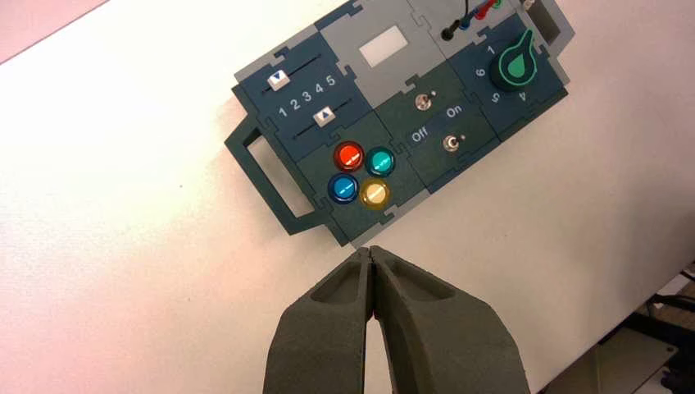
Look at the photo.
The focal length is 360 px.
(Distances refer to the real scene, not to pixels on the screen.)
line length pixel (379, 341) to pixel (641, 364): 49.4 centimeters
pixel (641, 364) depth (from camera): 60.5 centimeters
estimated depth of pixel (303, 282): 45.3 centimeters
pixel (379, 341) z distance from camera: 46.4 centimeters
